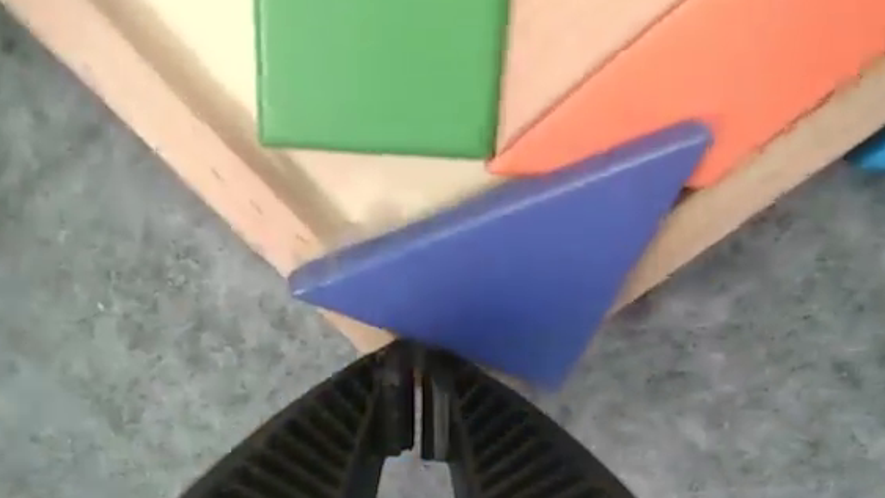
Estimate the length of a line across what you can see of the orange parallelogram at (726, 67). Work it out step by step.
Real size ~ 2.5 cm
Edges: (680, 5), (777, 134)
Apparent size = sqrt((777 - 680)**2 + (134 - 5)**2) = 161 px
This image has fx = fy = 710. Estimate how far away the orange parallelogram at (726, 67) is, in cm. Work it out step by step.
Distance = focal length * real size / apparent size = 710 * 2.5 / 161 = 11.0 cm
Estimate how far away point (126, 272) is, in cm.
12.5
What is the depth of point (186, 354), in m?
0.13
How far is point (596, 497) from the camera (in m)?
0.09
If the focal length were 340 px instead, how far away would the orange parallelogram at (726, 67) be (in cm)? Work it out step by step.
Distance = focal length * real size / apparent size = 340 * 2.5 / 161 = 5.3 cm
